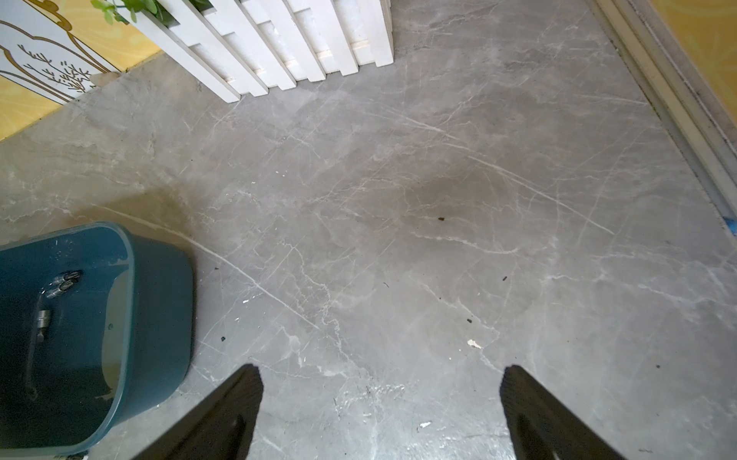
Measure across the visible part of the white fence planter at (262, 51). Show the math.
Physical span ~ 21.3 cm
Endpoints: (164, 51), (392, 51)
Span in pixels = 392 - 164 = 228 px
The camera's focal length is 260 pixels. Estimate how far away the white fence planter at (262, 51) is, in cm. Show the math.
Distance from the camera = focal length * physical span / span in pixels = 260 * 21.3 / 228 = 24.3 cm
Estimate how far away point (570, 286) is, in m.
0.193
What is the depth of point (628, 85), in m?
0.211
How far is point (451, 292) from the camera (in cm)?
21.1
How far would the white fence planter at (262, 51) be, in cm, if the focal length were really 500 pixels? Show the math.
Distance from the camera = focal length * physical span / span in pixels = 500 * 21.3 / 228 = 46.7 cm
